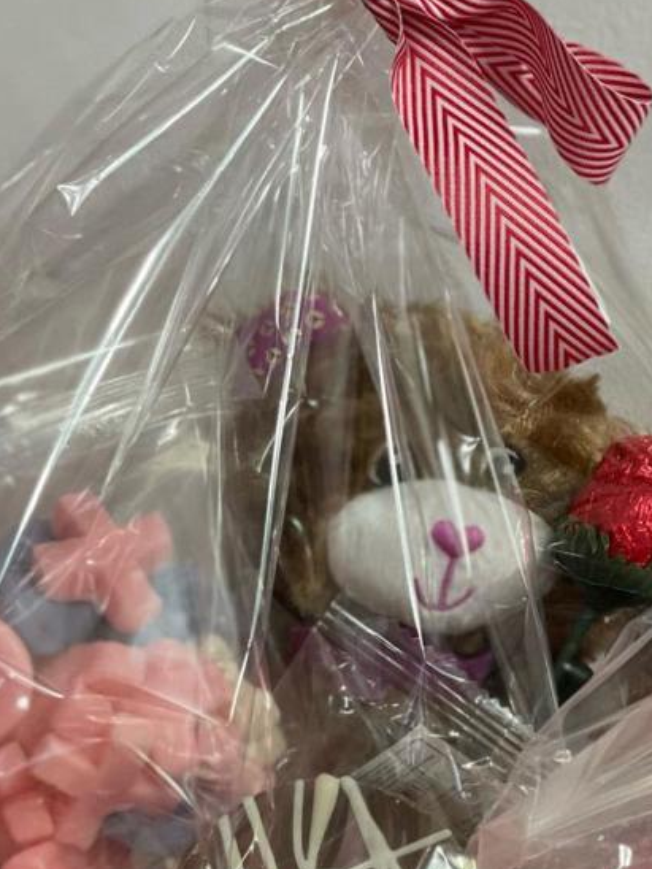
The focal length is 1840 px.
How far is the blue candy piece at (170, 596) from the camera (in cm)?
58.6
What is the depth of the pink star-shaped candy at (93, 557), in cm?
58.3
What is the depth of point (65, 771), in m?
0.550
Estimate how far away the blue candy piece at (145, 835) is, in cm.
55.1
